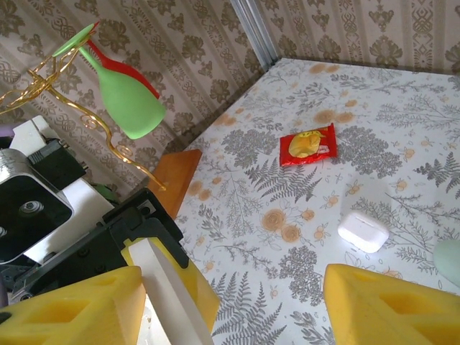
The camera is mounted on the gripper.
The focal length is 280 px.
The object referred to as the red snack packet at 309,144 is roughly 99 mm long.
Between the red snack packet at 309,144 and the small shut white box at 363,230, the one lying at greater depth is the red snack packet.
